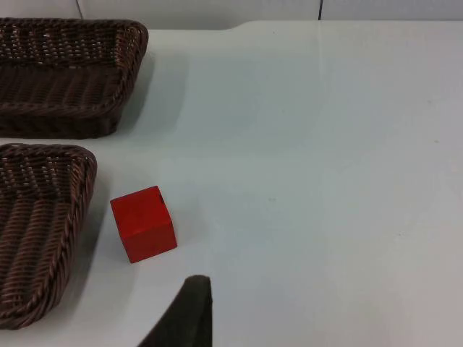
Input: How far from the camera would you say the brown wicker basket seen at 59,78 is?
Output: Estimated at 61.6 cm.
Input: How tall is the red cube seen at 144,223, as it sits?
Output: It's 4.9 cm tall.
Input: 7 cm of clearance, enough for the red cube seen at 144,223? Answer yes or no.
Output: yes
